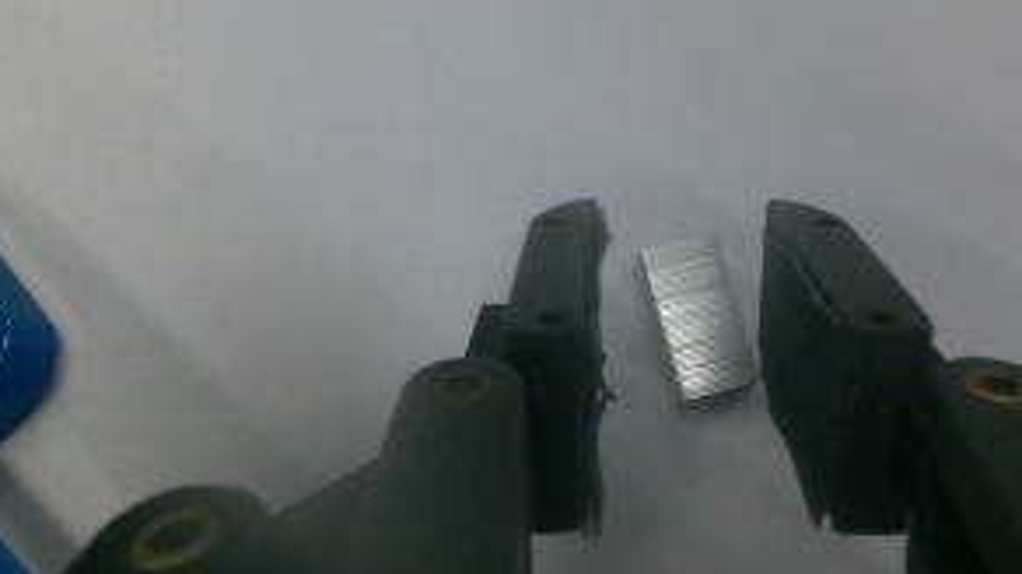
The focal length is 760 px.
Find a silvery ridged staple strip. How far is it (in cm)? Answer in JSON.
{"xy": [712, 351], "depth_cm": 11.4}
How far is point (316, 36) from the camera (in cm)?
13.9
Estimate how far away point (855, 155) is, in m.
0.13
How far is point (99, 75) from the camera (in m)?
0.14
